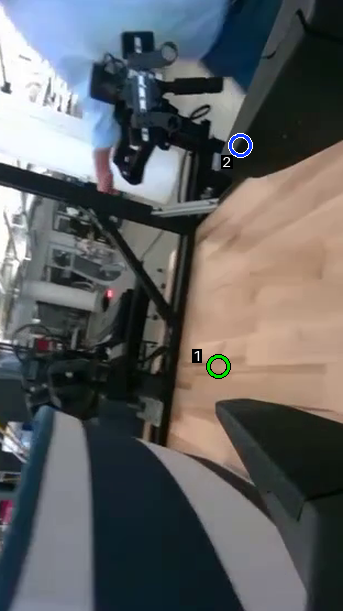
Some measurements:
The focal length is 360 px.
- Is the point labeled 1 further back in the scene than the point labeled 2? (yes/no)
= Yes.
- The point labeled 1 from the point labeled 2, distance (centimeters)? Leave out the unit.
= 49.4
